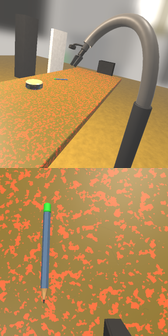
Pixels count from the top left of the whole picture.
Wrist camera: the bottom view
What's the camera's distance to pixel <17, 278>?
~0.212 meters

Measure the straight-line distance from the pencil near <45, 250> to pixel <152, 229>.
~0.117 meters

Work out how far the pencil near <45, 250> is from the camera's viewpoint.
~0.212 meters

